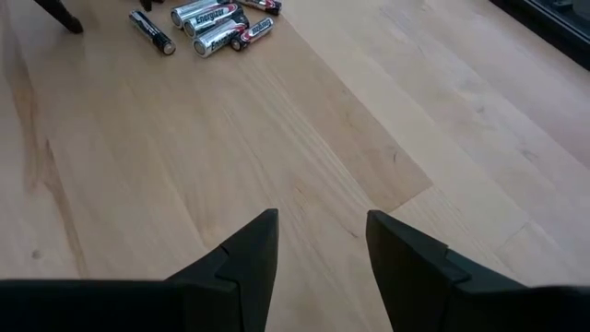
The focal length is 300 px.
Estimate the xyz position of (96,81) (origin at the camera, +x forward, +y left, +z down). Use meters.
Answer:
(0.183, 0.124, -0.053)

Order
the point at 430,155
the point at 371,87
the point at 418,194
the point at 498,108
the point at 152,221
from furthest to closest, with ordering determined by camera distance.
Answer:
the point at 498,108
the point at 371,87
the point at 430,155
the point at 418,194
the point at 152,221

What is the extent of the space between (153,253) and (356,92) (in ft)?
0.568

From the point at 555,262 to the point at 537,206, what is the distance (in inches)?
1.55

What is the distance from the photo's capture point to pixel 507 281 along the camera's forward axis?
6.0 cm

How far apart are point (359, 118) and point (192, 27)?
0.138 m

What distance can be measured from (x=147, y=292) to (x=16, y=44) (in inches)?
9.32

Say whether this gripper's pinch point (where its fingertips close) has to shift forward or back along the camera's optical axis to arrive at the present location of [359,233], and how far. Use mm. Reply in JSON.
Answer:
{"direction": "forward", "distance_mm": 55}

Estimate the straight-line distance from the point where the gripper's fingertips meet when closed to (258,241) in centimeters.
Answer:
3.8

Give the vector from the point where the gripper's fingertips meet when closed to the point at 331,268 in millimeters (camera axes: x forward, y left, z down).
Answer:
(41, -7, 33)

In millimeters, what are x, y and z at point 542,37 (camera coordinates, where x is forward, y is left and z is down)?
(358, -297, -157)

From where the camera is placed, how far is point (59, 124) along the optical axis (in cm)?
16.2

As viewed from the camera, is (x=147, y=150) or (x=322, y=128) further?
(x=322, y=128)

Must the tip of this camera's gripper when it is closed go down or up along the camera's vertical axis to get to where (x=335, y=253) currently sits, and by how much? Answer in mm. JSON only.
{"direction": "down", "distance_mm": 26}

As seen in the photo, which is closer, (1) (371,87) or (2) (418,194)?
(2) (418,194)

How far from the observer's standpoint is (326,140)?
195 millimetres

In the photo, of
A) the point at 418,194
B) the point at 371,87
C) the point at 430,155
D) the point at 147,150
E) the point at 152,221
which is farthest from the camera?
the point at 371,87

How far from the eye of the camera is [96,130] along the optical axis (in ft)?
0.539

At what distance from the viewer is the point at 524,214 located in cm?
19.7

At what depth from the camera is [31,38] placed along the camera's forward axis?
7.52 inches

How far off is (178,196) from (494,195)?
0.200 meters

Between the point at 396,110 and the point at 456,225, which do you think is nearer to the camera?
the point at 456,225

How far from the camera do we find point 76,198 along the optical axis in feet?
0.466

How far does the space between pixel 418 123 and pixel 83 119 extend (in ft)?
0.721

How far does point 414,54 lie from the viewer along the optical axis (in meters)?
0.276

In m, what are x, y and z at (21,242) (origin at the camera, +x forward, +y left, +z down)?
(0.128, 0.119, 0.032)

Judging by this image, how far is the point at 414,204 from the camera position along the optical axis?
0.600ft
